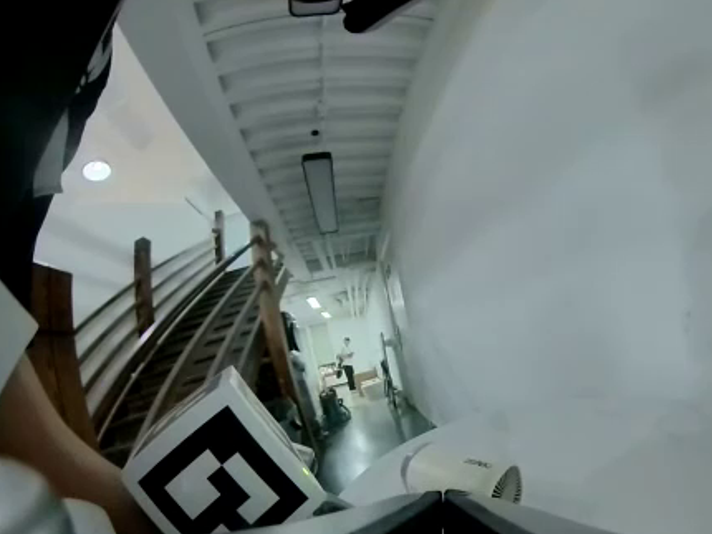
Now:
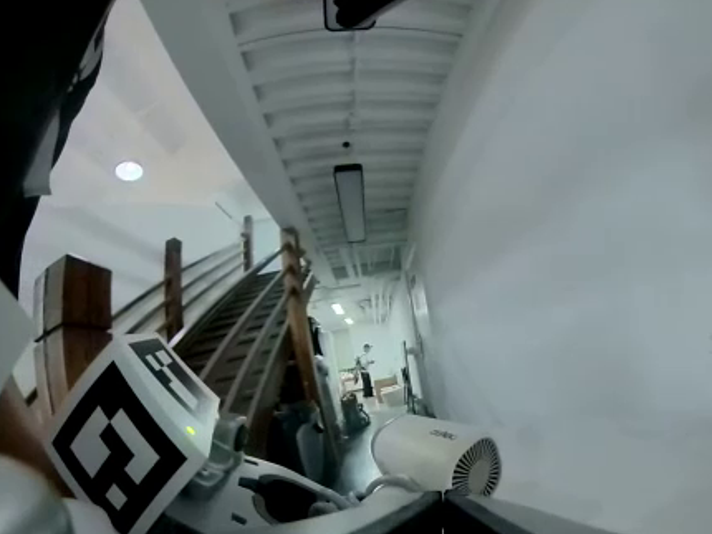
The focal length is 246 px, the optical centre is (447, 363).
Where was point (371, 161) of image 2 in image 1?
[341, 149]
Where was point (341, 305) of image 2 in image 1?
[317, 298]
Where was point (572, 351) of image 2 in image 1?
[544, 334]
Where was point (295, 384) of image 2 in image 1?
[270, 381]
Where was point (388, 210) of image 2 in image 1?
[360, 200]
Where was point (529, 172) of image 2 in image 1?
[497, 154]
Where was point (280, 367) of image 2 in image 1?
[254, 365]
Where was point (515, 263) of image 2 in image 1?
[486, 248]
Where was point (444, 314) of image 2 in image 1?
[420, 304]
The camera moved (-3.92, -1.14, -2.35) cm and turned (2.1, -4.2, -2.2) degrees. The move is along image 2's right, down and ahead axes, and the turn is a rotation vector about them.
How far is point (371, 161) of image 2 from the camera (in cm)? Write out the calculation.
Match in image 1: (341, 149)
Lens distortion: too large to triangulate
Depth ~ 181.0 cm
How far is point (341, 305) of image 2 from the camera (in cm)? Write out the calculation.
Match in image 1: (317, 298)
Lens distortion: too large to triangulate
Depth ~ 447.0 cm
